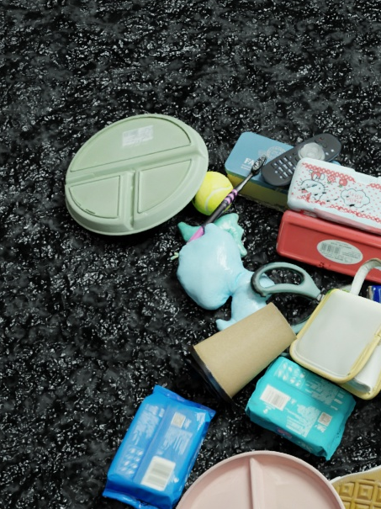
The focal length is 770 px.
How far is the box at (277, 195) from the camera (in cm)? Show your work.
Opposite edges: (227, 158), (336, 158)
Actual span across the line of sight ≈ 16.9 cm
Span in the image = 336 − 227 = 109 px
Distance = focal length × actual span ÷ span in the image = 770 × 16.9 ÷ 109 = 119.4 cm
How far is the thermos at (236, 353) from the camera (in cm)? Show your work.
Opposite edges: (206, 379), (282, 314)
Actual span across the line of sight ≈ 13.3 cm
Span in the image = √((282 − 206)² + (379 − 314)²) = 100 px
Distance = focal length × actual span ÷ span in the image = 770 × 13.3 ÷ 100 = 102.4 cm
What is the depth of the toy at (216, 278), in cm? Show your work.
Opposite edges: (207, 225), (255, 312)
Actual span across the line of sight ≈ 14.2 cm
Span in the image = √((255 − 207)² + (312 − 225)²) = 99 px
Distance = focal length × actual span ÷ span in the image = 770 × 14.2 ÷ 99 = 110.4 cm
